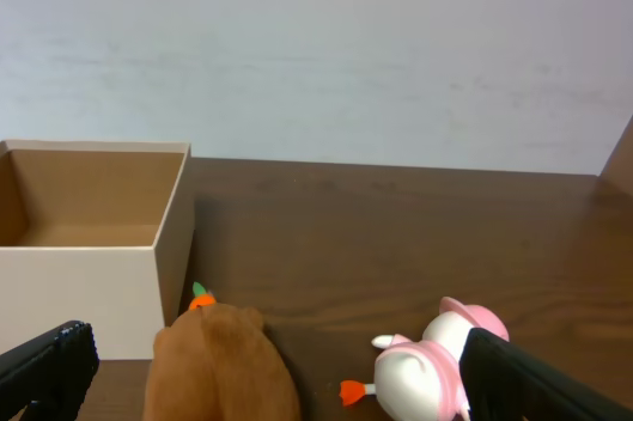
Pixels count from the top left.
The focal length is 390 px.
<question>Which vertical direction in image space increases the gripper's clearance from the duck @ (427, 366)?</question>
<answer>up</answer>
<question>To narrow the gripper's gap from the brown plush @ (223, 371), is a move to the left or to the right needed?</question>
<answer>left</answer>
<question>From the camera's view, compared with the duck @ (427, 366), is the brown plush @ (223, 371) right or left?</question>
<answer>left</answer>
